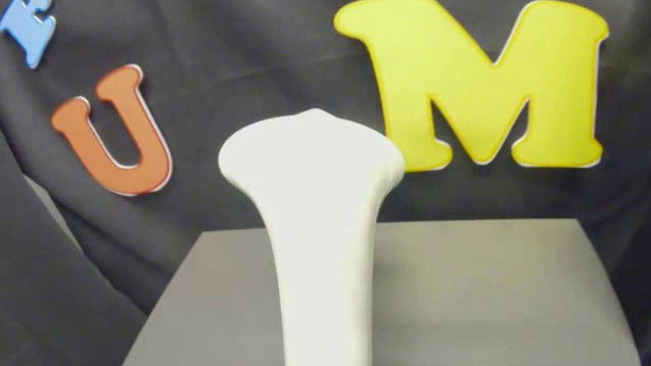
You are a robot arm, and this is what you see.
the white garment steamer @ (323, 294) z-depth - 11.6 centimeters
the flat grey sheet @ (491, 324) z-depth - 20.4 centimeters
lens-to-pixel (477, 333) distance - 20.0 centimeters
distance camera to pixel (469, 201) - 45.2 centimeters
